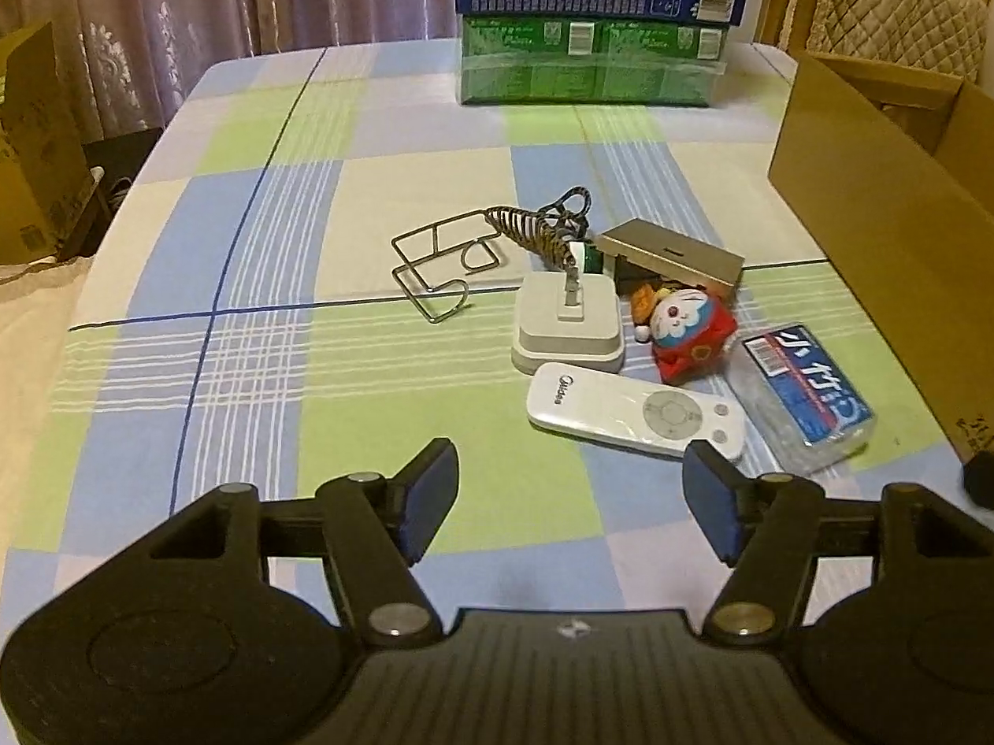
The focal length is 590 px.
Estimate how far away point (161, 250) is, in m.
0.371
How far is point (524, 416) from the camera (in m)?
0.312
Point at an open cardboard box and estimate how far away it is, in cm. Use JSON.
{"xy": [981, 250], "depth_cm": 27.5}
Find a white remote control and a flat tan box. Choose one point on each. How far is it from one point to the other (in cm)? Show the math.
White remote control: at (634, 411), depth ≈ 30.2 cm
Flat tan box: at (669, 257), depth ≈ 35.0 cm
Gap across the image ≈ 8.8 cm
Depth gap = 35.0 - 30.2 = 4.8 cm
Distance = sqrt(gap across the image^2 + depth gap^2) = sqrt(8.8^2 + 4.8^2) = 10.0 cm
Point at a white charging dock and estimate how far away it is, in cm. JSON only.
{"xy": [566, 324], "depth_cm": 32.6}
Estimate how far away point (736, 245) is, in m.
0.436
